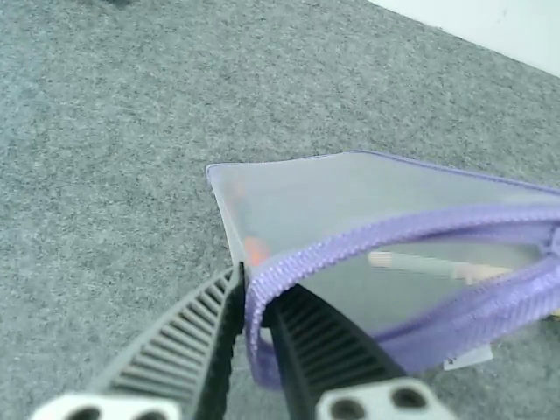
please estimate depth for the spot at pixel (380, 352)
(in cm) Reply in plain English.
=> From where the picture was taken, the spot at pixel (380, 352) is about 9.1 cm away.
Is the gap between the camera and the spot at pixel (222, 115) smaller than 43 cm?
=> Yes
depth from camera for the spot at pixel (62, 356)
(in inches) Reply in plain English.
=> From where the picture was taken, the spot at pixel (62, 356) is about 9.1 in away.
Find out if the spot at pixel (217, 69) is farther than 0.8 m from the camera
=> No
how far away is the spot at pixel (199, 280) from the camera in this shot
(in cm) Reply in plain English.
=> The z-distance from the camera to the spot at pixel (199, 280) is 26.4 cm.
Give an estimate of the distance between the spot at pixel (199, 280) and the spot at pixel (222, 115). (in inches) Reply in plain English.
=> The vector from the spot at pixel (199, 280) to the spot at pixel (222, 115) has a length of 5.8 in.
